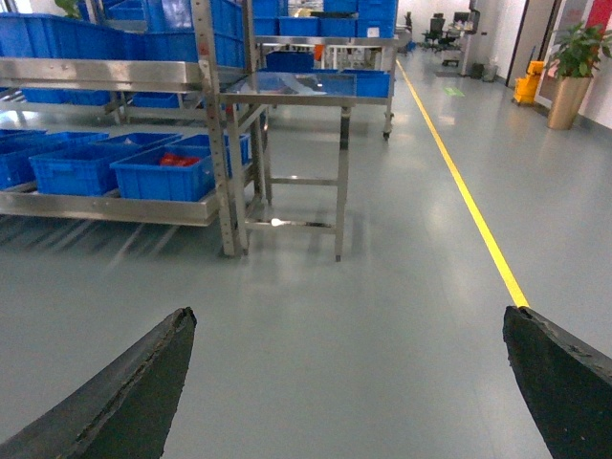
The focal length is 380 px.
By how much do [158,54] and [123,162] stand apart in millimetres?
551

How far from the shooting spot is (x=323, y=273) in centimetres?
179.6

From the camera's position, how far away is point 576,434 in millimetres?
78

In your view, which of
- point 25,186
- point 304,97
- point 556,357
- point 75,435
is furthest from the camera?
point 25,186

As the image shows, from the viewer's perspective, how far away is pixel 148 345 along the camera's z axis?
3.19 inches

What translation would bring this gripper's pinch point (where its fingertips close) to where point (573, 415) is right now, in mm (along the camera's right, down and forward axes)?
(45, 14, -23)

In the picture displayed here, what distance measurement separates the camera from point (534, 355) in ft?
0.290

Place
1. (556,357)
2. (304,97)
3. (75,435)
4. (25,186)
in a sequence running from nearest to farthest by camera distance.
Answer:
(75,435)
(556,357)
(304,97)
(25,186)

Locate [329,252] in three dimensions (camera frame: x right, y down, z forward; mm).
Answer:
(90, 77, 1948)

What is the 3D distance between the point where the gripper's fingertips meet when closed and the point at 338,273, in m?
1.698

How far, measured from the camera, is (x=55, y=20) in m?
1.379

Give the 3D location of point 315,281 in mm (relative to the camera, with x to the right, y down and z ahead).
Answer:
(15, 199, 1735)

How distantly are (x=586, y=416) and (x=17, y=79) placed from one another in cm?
185.0

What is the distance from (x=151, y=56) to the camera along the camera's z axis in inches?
70.38

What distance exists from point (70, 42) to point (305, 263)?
132.1 centimetres

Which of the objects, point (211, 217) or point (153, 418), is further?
point (211, 217)

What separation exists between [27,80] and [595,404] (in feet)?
5.980

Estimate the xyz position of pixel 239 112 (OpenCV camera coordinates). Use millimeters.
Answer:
(-333, -579, 1767)

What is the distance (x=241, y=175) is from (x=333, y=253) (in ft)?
1.968

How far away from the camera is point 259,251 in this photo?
1.963 meters

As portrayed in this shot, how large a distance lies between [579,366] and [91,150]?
2.382 metres

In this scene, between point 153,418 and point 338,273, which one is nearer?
point 153,418

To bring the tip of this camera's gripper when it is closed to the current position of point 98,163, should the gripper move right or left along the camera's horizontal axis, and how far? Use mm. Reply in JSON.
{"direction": "left", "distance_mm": 936}

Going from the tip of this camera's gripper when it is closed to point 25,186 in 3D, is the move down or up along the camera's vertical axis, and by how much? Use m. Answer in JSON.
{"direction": "up", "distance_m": 0.257}

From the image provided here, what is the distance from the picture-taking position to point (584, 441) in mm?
76

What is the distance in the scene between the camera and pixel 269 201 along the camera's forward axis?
2401 mm

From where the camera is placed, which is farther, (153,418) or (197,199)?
(197,199)
